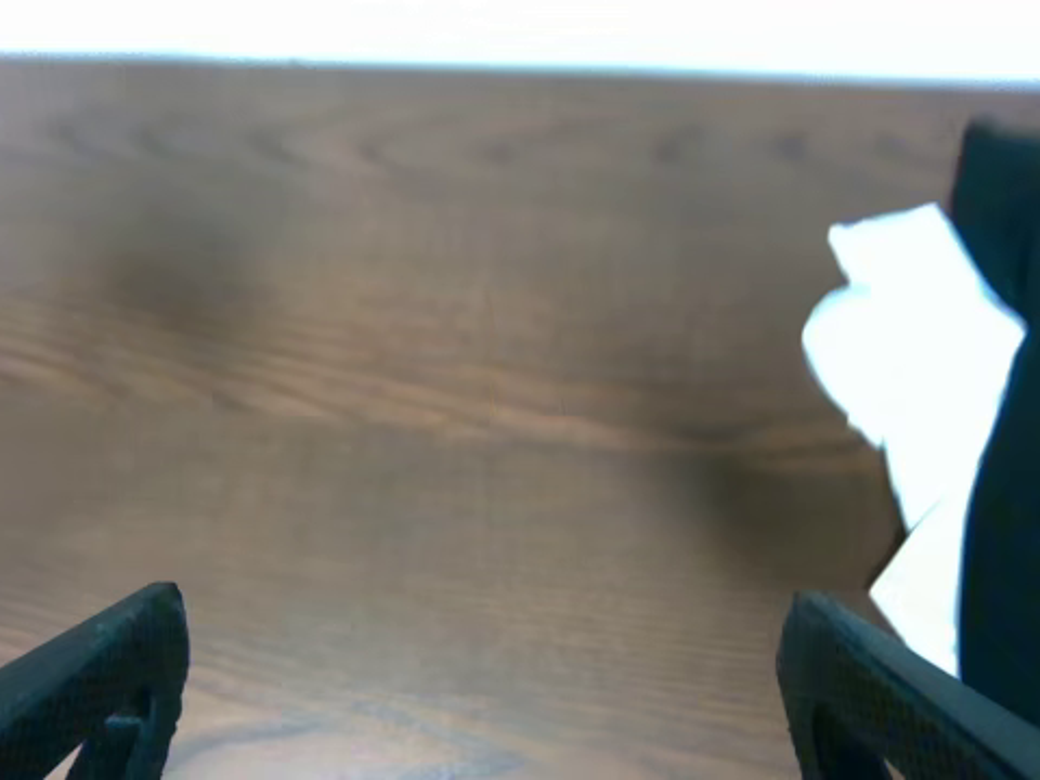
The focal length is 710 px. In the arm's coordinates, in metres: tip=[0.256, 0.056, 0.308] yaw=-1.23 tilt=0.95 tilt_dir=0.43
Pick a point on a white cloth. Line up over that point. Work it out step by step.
White cloth: at (911, 334)
Spot straight below the gripper: (553, 749)
Error right in the image ~ 0.233 m
Error up in the image ~ 0.230 m
Image right, in the arm's axes = (cos(yaw), sin(yaw)) = (cos(-1.23), sin(-1.23)) = (0.334, -0.942)
Image up, in the arm's axes = (-sin(yaw), cos(yaw)) = (0.942, 0.334)
Move = error right * image right + error up * image up = 0.233 * (0.334, -0.942) + 0.230 * (0.942, 0.334) = (0.294, -0.143) m
Target = tip + move = (0.256, 0.056) + (0.294, -0.143) = (0.550, -0.087) m
Length of the move = sqrt(0.294**2 + (-0.143)**2) = 0.327 m
Already lined up (within 0.02 m)? 0.327 >= 0.02, so no
